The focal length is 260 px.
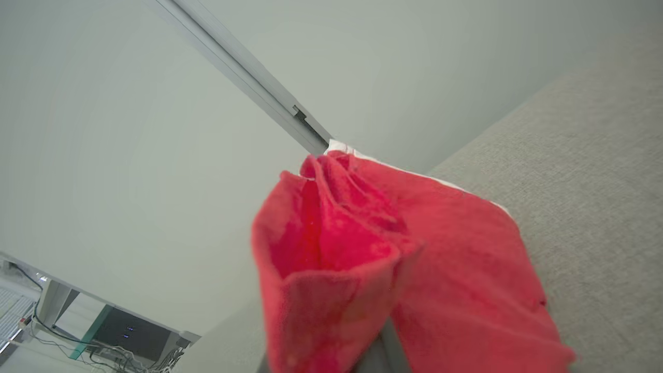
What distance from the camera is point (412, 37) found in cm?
46.6

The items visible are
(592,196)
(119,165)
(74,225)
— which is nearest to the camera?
(592,196)

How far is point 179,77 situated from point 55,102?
30.2 cm

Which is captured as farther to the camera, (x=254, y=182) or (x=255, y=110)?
(x=254, y=182)

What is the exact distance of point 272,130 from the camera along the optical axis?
57.5 centimetres

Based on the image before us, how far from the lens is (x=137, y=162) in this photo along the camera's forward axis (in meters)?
0.616

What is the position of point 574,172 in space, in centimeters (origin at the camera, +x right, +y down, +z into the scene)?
(18.1, -2.6, 18.5)

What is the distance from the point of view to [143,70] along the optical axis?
0.500m

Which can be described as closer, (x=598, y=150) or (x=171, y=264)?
(x=598, y=150)

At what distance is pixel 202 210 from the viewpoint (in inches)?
27.57

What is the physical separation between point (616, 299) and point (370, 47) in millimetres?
502

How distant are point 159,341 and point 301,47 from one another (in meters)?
2.076

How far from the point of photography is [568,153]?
19.9cm

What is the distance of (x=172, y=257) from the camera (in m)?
0.806

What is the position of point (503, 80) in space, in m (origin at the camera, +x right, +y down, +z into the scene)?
(0.343, -0.257, 0.502)

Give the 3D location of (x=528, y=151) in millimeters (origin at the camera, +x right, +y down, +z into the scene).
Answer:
(180, -52, 231)

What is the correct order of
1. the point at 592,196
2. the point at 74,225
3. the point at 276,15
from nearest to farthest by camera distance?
the point at 592,196 < the point at 276,15 < the point at 74,225

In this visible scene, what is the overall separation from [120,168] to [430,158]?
0.763m

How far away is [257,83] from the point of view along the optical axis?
0.521 m

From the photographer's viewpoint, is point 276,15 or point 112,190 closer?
point 276,15

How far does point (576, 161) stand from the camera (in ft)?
0.623

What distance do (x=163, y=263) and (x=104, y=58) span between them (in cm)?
59.3

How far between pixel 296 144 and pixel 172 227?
45.5 cm
